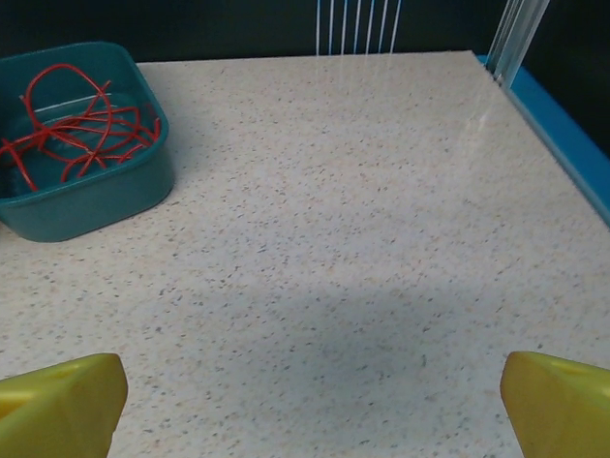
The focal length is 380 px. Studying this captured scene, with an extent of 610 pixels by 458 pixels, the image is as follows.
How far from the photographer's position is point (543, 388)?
0.078 metres

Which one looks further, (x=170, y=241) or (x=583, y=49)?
(x=583, y=49)

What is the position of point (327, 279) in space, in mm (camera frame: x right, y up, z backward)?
(18, -40, -305)

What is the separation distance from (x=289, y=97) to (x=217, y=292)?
0.936 feet

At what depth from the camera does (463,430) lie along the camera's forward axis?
23.3 cm

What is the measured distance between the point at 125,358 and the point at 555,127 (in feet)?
1.695

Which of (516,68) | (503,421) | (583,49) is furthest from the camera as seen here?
(516,68)

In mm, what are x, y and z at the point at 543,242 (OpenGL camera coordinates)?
(209, -12, -329)

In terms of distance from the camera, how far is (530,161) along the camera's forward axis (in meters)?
0.401

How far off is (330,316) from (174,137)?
0.901 feet

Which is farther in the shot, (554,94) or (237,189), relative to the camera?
(554,94)

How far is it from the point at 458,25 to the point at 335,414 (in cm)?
54.8

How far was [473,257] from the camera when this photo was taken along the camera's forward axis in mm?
319

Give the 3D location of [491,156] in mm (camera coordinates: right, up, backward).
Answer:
(200, 78, -405)

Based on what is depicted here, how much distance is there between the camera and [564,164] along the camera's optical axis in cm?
40.9

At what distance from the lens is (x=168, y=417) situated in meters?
0.238

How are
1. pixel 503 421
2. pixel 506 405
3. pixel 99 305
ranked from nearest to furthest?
1. pixel 506 405
2. pixel 503 421
3. pixel 99 305

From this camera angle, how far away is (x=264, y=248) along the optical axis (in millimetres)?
324

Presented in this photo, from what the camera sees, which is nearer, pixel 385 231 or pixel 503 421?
pixel 503 421

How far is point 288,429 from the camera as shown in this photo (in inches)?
9.21

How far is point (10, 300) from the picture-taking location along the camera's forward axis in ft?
0.955

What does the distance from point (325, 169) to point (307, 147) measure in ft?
0.134

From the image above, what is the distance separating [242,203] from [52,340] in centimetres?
18.3
